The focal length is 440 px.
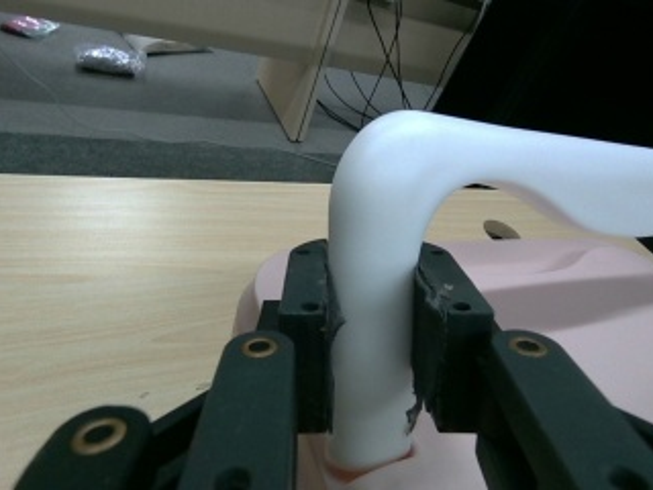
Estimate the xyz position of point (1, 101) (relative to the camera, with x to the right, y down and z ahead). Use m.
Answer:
(-1.007, -0.446, 1.366)

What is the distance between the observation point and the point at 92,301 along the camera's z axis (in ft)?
0.923

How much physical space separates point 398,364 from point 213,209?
0.312m

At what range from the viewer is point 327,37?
1420mm

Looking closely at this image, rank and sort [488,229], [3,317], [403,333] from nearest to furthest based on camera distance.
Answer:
1. [403,333]
2. [3,317]
3. [488,229]

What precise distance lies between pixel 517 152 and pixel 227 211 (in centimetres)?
32.0

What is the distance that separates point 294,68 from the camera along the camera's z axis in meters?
1.610

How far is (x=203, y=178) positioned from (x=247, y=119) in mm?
459

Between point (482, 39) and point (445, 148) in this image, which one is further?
point (482, 39)

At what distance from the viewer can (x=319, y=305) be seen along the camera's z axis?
0.078 metres

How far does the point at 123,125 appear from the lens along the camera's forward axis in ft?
4.792

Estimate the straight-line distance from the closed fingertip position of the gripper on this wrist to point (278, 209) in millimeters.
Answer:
306

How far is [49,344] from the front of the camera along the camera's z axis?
0.831ft

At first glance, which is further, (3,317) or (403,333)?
(3,317)

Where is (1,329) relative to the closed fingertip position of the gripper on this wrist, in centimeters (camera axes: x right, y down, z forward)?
(-19.6, 4.1, 13.8)

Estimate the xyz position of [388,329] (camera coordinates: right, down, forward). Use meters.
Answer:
(0.013, 0.018, 0.094)

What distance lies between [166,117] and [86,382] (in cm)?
150.2

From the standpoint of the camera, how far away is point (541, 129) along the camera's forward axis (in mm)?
1294

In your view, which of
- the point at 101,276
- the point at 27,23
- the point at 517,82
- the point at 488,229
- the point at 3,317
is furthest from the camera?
the point at 27,23

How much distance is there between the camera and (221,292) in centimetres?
31.9

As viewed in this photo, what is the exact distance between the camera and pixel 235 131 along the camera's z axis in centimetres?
164.5

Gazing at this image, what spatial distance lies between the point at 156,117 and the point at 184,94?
0.222m

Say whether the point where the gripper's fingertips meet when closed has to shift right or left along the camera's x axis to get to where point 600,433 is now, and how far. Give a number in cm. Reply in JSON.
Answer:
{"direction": "right", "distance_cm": 2.2}

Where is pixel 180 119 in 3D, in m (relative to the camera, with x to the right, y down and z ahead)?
(-0.525, -0.453, 1.594)

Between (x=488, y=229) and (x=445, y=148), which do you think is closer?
(x=445, y=148)

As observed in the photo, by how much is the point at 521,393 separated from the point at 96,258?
0.309m

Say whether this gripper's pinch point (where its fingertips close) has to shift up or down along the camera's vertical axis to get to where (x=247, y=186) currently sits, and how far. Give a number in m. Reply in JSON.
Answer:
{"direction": "up", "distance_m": 0.063}
